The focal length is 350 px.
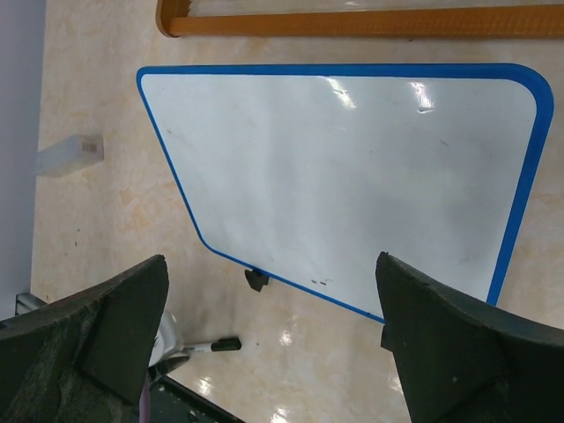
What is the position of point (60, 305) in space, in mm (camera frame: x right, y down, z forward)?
(-59, 24, 91)

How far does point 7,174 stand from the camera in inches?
28.26

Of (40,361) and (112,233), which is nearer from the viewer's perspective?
(40,361)

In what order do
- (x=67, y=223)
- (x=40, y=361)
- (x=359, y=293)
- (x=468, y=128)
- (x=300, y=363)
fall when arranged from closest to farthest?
(x=40, y=361), (x=468, y=128), (x=359, y=293), (x=300, y=363), (x=67, y=223)

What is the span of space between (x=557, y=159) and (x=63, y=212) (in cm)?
74.3

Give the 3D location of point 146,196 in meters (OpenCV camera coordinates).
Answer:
(-0.202, -0.027, 0.514)

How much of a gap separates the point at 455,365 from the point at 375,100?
0.141m

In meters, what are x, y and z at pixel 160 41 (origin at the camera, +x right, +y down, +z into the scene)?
(-0.175, -0.249, 0.495)

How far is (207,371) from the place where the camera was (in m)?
0.447

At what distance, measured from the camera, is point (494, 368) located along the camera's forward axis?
0.070 m

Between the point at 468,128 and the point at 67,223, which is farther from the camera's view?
the point at 67,223

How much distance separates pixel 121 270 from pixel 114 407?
1.627ft

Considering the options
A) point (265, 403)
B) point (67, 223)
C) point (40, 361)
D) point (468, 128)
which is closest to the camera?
point (40, 361)

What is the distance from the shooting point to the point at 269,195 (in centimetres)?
28.8

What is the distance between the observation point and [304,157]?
0.787ft

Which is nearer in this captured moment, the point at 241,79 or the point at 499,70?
the point at 499,70

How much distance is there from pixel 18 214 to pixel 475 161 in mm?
882

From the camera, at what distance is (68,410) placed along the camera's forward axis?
0.082 meters

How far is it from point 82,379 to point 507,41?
33.9 cm

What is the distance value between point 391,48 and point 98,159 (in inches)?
19.33

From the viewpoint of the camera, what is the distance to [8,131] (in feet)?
2.327

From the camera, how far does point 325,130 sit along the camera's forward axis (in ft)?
0.709

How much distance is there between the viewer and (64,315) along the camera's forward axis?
0.270 feet
